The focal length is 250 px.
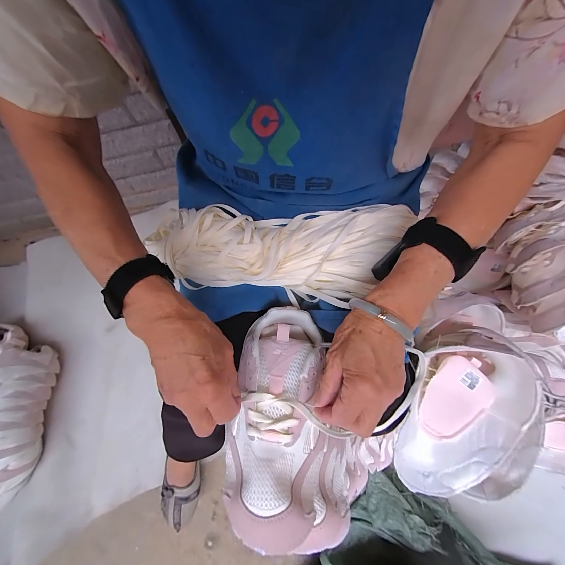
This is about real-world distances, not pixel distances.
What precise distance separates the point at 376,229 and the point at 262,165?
0.167 metres

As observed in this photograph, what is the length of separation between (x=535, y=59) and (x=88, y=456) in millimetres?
1031

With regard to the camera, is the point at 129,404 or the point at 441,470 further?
the point at 129,404

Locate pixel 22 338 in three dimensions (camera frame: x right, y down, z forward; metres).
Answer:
(-0.703, 0.152, 0.662)

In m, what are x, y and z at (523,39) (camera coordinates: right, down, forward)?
(0.159, -0.160, 0.162)

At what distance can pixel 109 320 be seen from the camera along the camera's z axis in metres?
0.749

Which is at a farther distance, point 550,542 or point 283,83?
point 550,542

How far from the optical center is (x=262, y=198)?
12.53 inches

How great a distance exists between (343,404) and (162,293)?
0.601ft

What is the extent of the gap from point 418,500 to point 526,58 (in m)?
0.784

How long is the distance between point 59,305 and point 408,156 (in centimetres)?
96.2

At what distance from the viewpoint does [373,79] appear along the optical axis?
0.615 ft

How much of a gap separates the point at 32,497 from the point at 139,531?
0.892 feet

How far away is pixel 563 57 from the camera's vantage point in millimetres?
160

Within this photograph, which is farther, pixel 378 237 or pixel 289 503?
pixel 378 237

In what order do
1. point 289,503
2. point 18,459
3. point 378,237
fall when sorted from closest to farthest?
1. point 289,503
2. point 378,237
3. point 18,459

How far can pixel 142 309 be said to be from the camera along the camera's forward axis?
20.9cm

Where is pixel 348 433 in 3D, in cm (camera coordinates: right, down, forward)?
(7.6, 17.2, 28.0)

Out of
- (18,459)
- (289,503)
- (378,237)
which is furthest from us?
(18,459)

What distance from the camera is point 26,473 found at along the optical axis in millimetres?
587

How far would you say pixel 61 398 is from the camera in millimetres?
665

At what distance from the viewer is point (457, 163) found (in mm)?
677

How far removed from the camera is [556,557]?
0.573m
